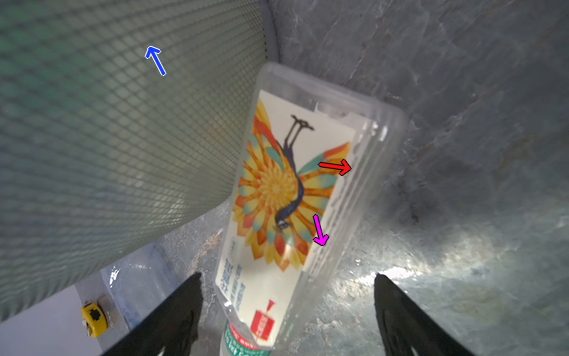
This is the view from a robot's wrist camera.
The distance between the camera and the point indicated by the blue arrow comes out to 7 cm.
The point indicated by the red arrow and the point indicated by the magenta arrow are 3 cm apart.
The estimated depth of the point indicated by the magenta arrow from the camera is 8 cm.
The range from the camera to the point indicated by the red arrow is 6 cm.
